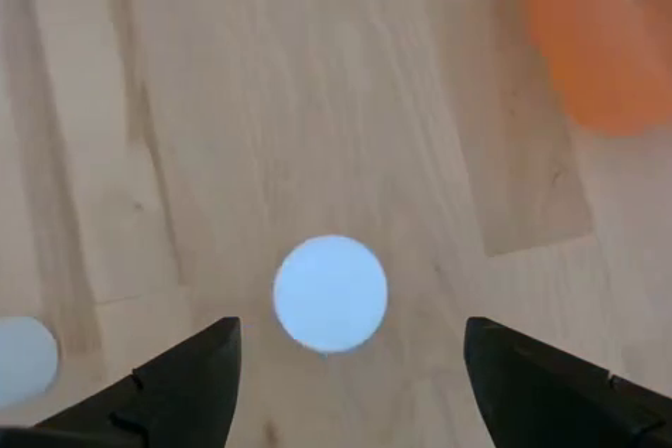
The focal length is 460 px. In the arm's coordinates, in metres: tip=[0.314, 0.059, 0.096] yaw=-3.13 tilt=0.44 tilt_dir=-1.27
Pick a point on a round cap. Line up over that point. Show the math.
Round cap: at (331, 277)
Where the gripper would land: (352, 321)
Error right in the image ≈ -0.007 m
Error up in the image ≈ 0.014 m
Image right, in the arm's axes = (cos(yaw), sin(yaw)) = (cos(-3.13), sin(-3.13)) = (-1.000, -0.012)
Image up, in the arm's axes = (-sin(yaw), cos(yaw)) = (0.012, -1.000)
Move = error right × image right + error up × image up = -0.007 × (-1.000, -0.012) + 0.014 × (0.012, -1.000) = (0.007, -0.014) m
Goal = tip + move = (0.314, 0.059) + (0.007, -0.014) = (0.321, 0.045) m
Distance to move = √(0.007² + (-0.014)²) = 0.016 m
Already lined up (within 0.02 m)? 0.016 < 0.02, so yes
